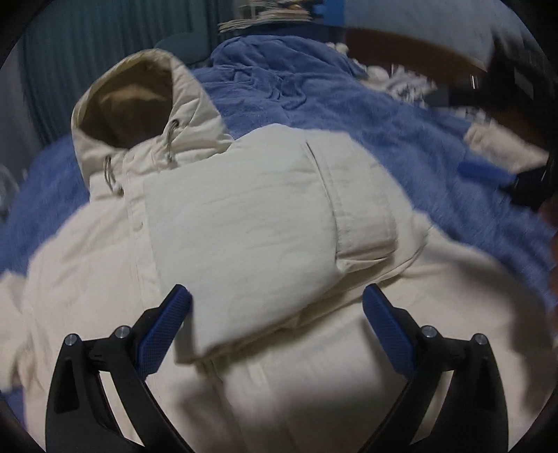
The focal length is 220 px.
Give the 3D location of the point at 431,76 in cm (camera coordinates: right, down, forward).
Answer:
(75.2, -74.6, 64.0)

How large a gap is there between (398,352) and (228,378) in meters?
0.107

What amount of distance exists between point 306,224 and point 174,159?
9.18 inches

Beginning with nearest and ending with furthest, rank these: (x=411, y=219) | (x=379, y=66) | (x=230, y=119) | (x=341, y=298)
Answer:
(x=341, y=298), (x=411, y=219), (x=230, y=119), (x=379, y=66)

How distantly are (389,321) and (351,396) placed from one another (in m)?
0.064

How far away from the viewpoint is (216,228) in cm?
13.1

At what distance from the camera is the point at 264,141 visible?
0.282m

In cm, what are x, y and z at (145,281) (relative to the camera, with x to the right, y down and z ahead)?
(-13.0, 5.1, 17.9)

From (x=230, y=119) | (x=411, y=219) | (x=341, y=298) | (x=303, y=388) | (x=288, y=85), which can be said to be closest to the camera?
(x=303, y=388)

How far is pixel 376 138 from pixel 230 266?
0.365 m

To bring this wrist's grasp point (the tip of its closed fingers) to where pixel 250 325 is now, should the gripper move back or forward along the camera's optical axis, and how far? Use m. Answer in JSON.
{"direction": "back", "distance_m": 0.022}

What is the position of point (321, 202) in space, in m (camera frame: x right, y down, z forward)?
(0.027, -0.017, 0.132)

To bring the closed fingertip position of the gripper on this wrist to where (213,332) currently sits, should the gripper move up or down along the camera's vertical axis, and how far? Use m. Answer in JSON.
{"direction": "down", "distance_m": 0.022}

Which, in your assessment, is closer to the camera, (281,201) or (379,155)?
(281,201)

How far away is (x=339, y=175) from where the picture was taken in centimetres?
14.2

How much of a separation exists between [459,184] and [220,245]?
0.374 meters

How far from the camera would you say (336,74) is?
0.556 metres

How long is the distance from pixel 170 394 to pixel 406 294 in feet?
0.641

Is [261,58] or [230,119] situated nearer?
[230,119]

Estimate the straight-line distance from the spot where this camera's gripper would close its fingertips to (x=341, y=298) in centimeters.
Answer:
5.2

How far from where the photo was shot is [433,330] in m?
0.061

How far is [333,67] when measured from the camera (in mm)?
581

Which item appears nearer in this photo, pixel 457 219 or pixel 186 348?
pixel 186 348

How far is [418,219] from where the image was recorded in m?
0.182

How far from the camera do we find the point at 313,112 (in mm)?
452

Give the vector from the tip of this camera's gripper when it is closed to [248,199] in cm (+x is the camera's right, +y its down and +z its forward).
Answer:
(-1.9, -5.4, 0.7)

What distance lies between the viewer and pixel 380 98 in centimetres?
41.1
